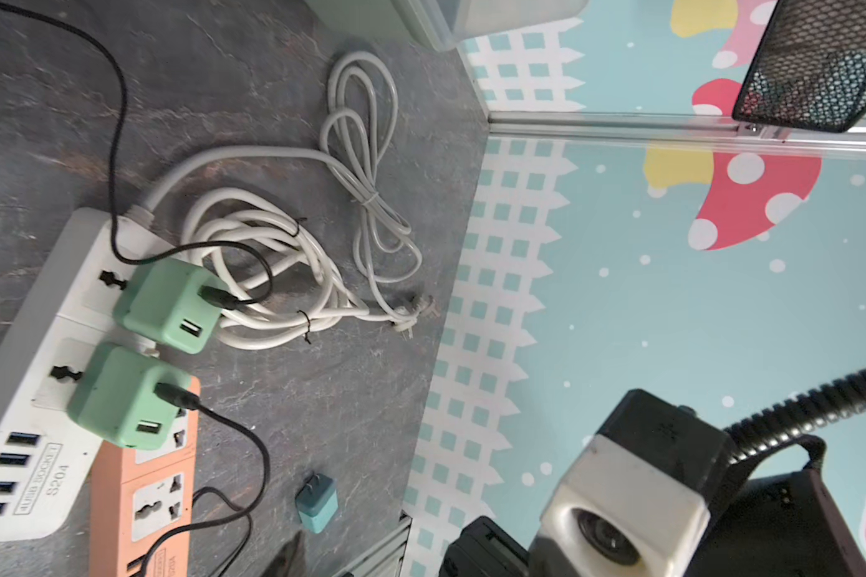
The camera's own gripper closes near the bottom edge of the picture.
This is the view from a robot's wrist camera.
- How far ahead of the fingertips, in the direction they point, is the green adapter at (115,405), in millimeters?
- 102 millimeters
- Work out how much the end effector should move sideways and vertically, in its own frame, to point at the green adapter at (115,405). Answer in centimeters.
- 14 centimeters left, 3 centimeters down
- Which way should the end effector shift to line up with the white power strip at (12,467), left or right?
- Left
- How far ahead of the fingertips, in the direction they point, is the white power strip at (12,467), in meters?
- 0.09 meters
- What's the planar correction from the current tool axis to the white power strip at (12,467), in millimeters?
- 191 millimeters left, 54 millimeters down
